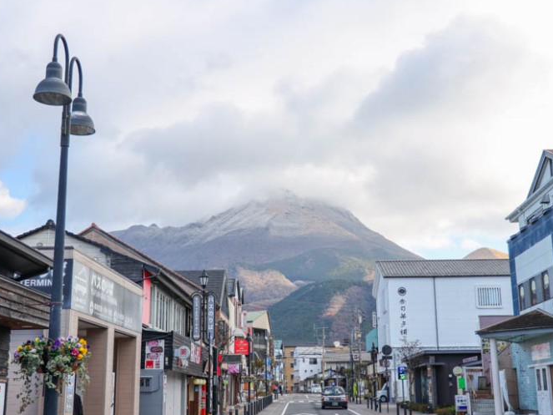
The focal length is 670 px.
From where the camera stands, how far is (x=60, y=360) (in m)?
10.1

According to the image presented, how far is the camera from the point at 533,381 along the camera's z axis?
3234cm

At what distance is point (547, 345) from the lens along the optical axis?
30.1 metres

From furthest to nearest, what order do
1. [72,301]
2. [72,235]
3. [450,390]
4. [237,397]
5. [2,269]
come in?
[237,397]
[450,390]
[72,235]
[72,301]
[2,269]

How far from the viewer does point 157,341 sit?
27.8 meters

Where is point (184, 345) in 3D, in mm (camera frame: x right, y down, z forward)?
(-4130, 6200, 30049)

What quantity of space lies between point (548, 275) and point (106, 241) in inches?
921

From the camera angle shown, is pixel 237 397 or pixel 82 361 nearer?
pixel 82 361

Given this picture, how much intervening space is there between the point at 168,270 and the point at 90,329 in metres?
19.3

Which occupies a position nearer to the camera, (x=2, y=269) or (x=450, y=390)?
(x=2, y=269)

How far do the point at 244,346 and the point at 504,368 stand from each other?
21865 millimetres

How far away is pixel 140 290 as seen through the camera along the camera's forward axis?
1081 inches

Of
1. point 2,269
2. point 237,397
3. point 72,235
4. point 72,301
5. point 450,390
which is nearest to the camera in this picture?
point 2,269

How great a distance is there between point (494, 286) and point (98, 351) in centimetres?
4738

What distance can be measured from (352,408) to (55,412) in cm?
4926

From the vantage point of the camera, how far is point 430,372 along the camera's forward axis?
46.3m

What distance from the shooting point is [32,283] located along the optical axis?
1980cm

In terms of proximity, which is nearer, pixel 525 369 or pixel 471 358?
pixel 525 369

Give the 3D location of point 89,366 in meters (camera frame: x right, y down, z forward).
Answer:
(-6.40, 5.43, 22.89)

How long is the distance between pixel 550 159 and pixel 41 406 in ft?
91.6

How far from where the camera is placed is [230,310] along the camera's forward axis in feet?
204

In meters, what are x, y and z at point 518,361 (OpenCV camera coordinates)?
(12.64, 8.07, 34.67)

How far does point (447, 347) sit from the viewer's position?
60.6 m
